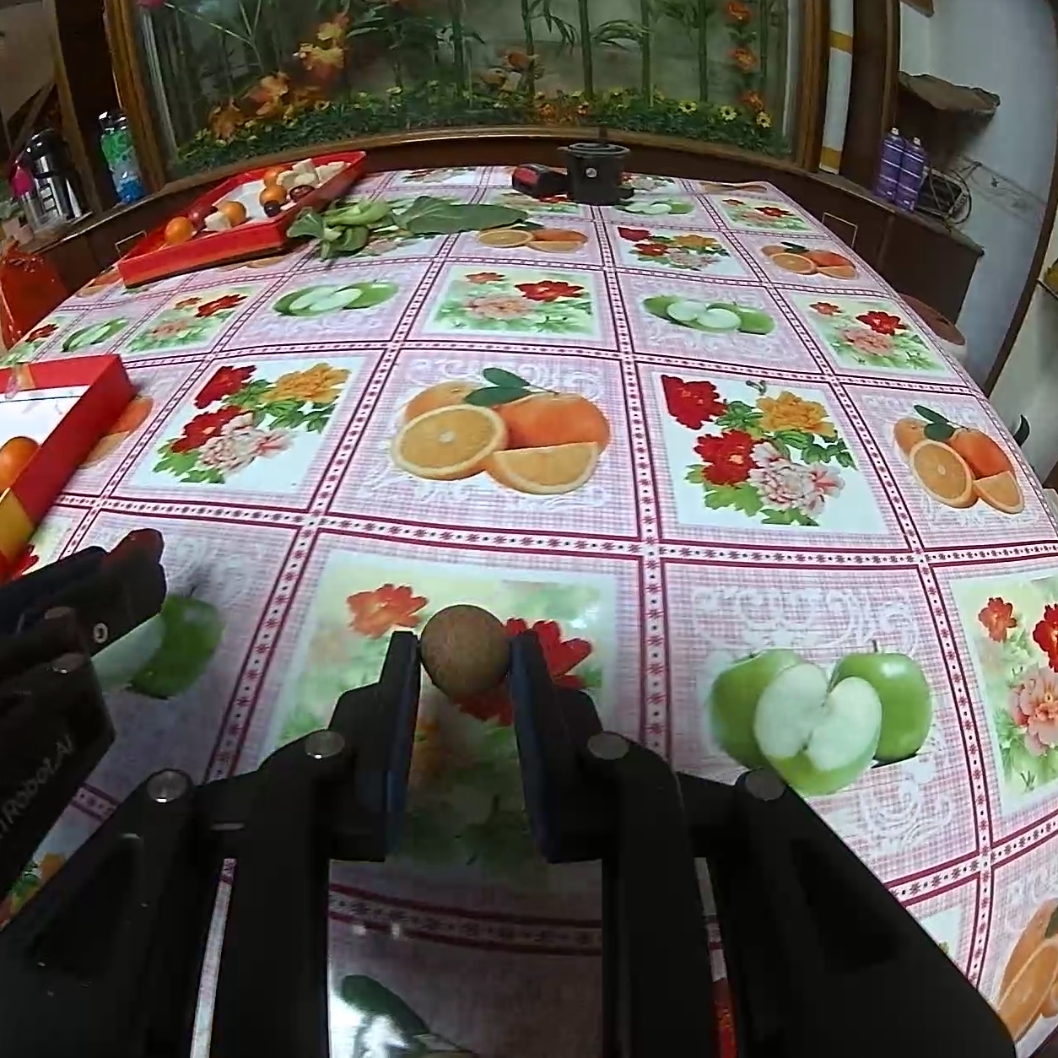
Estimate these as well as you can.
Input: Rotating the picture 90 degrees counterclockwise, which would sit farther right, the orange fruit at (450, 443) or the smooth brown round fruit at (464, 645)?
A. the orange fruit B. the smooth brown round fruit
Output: B
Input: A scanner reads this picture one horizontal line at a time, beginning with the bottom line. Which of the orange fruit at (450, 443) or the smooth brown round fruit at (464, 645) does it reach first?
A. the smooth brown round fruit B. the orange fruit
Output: A
